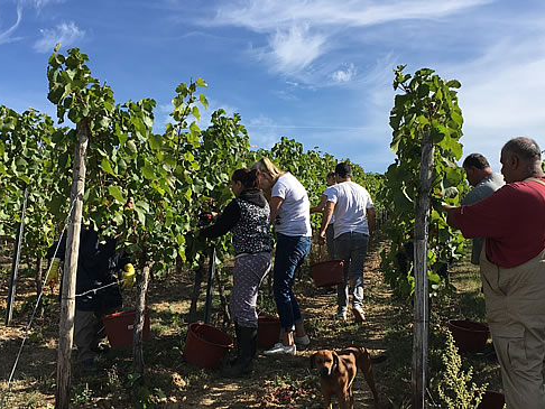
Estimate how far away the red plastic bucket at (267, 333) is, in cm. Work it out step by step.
Opposite edges: (269, 315), (267, 349)
Physical size: about 37.8 cm
Apparent size = sqrt((269 - 267)^2 + (349 - 315)^2) = 34 px
Focal length: about 440 px
Distance = focal length * physical size / apparent size = 440 * 37.8 / 34 = 489.2 cm
